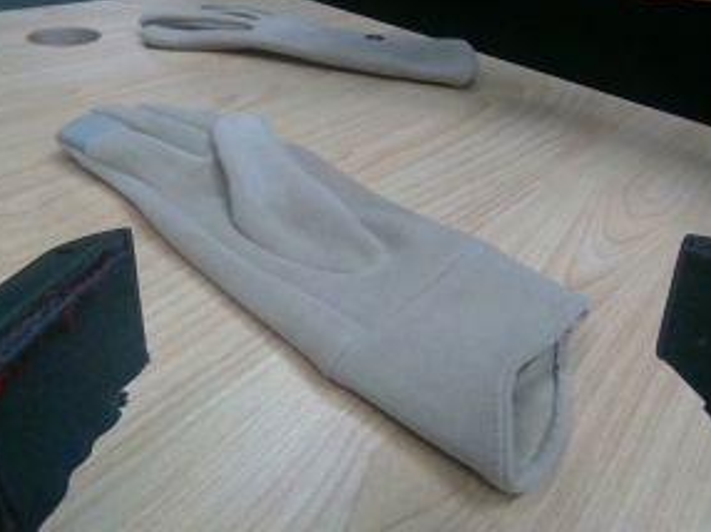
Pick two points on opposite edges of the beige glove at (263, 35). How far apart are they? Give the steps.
Real size: about 24.9 cm
Opposite edges: (142, 20), (475, 63)
Size in pixels = sqrt((475 - 142)^2 + (63 - 20)^2) = 336 px
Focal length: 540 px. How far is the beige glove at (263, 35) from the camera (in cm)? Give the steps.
Depth = focal length * real size / size in pixels = 540 * 24.9 / 336 = 40.0 cm
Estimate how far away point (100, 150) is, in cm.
24.2
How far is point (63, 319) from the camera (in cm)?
6.9
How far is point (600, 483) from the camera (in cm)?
14.2
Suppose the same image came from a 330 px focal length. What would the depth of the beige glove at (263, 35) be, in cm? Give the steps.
Depth = focal length * real size / size in pixels = 330 * 24.9 / 336 = 24.5 cm
